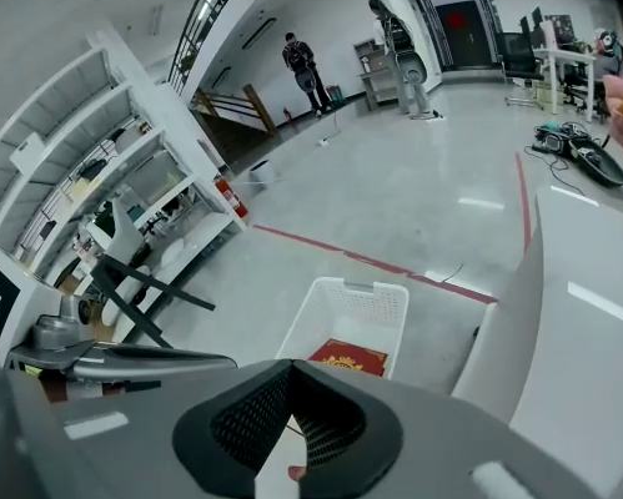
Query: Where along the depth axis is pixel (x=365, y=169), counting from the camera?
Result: 1.38 m
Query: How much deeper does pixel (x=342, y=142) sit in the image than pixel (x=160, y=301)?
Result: 0.80 m
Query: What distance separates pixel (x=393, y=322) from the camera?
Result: 0.51 m
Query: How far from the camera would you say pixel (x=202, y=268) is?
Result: 1.37 m
